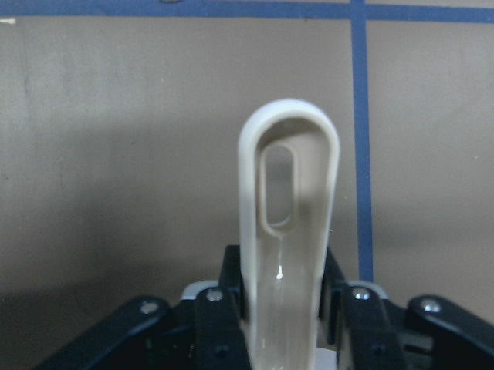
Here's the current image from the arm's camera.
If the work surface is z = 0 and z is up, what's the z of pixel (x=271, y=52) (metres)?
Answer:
Its height is 0.000 m.
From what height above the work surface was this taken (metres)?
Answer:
It's 0.205 m up.
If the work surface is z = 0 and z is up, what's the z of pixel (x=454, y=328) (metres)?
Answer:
Its height is 0.120 m.
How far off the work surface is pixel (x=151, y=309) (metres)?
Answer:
Its height is 0.101 m.
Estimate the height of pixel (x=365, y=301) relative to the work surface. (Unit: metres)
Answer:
Its height is 0.109 m.
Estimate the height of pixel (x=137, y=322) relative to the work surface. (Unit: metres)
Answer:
It's 0.107 m up.
